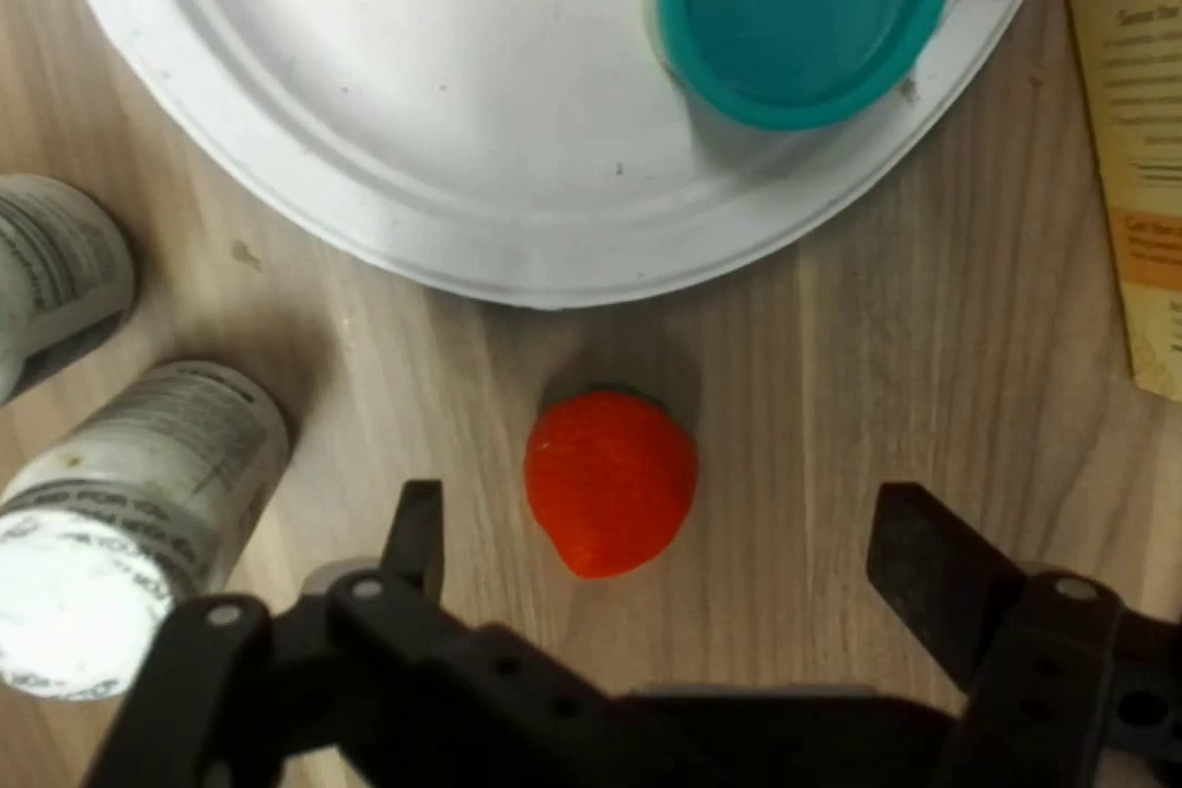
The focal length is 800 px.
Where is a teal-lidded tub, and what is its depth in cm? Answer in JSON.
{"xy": [795, 55], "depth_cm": 14.9}
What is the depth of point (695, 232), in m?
0.190
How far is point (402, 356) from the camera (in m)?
0.216
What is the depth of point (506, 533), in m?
0.235
